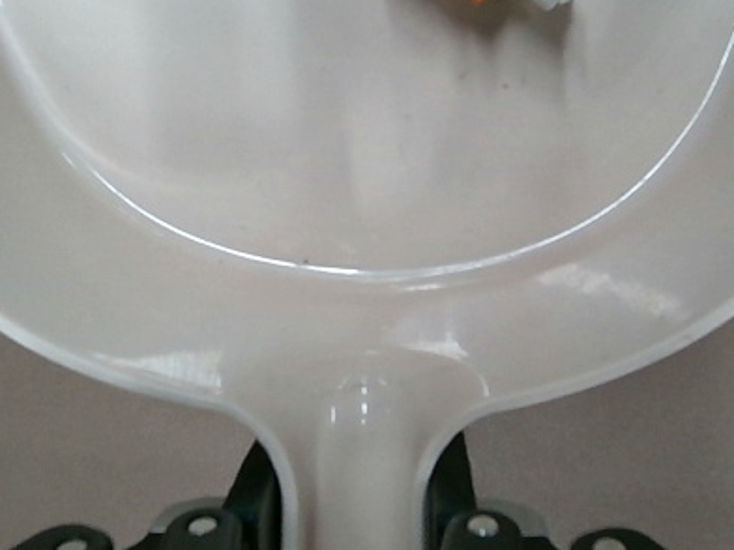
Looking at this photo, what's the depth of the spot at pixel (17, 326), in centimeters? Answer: Roughly 15.2 centimeters.
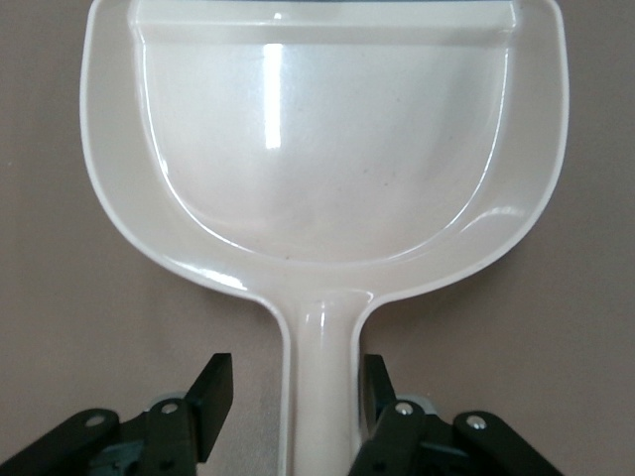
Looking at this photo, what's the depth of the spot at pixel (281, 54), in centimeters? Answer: Roughly 21.5 centimeters.
